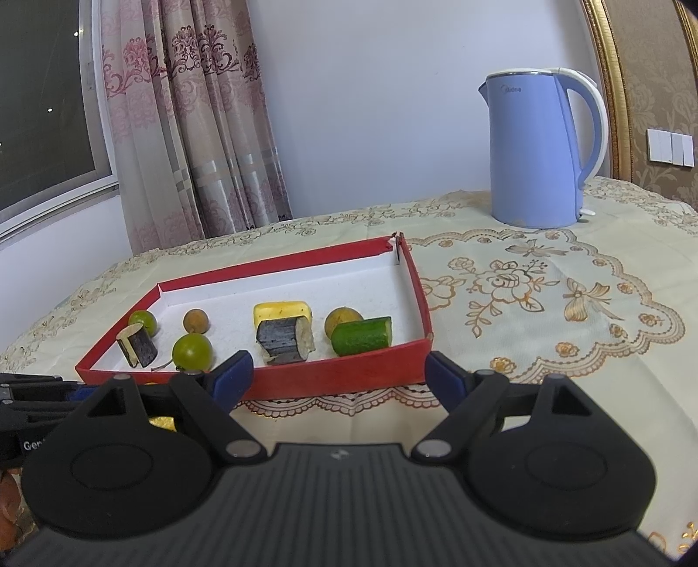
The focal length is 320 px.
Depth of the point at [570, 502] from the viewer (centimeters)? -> 3.3 centimeters.
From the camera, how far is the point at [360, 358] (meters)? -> 0.186 meters.
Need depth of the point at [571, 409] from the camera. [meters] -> 0.065 meters.
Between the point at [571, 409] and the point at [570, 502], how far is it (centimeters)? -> 4.0 centimeters.
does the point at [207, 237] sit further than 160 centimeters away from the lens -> No.
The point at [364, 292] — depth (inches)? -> 12.5 inches.
